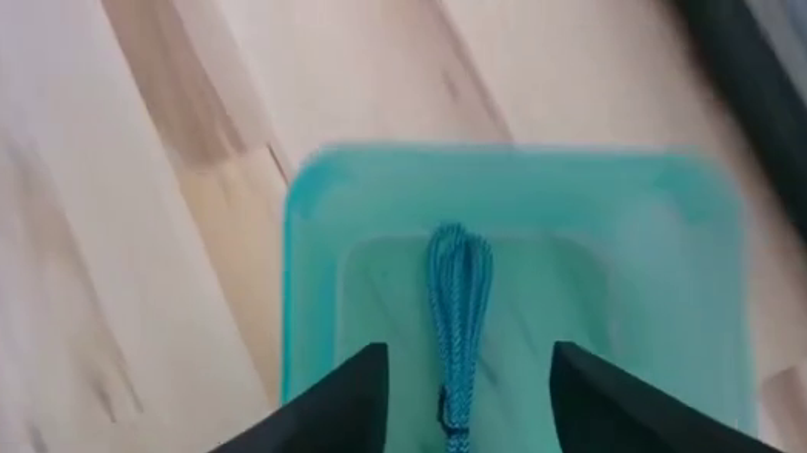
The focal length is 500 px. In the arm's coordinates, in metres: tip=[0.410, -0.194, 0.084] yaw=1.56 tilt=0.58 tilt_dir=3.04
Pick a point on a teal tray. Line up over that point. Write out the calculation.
Teal tray: at (664, 231)
Going straight down, the gripper lands at: (441, 374)
Offset right in the image ≈ 0.092 m
Offset up in the image ≈ 0.058 m
Image right, in the arm's axes = (cos(yaw), sin(yaw)) = (cos(1.56), sin(1.56)) = (0.011, 1.000)
Image up, in the arm's axes = (-sin(yaw), cos(yaw)) = (-1.000, 0.011)
Move = offset right × image right + offset up × image up = 0.092 × (0.011, 1.000) + 0.058 × (-1.000, 0.011) = (-0.057, 0.093) m
Target = tip + move = (0.410, -0.194) + (-0.057, 0.093) = (0.353, -0.101) m
Length of the move = √((-0.057)² + 0.093²) = 0.109 m
Lined up to begin with (within 0.02 m)? 0.109 ≥ 0.02, so no
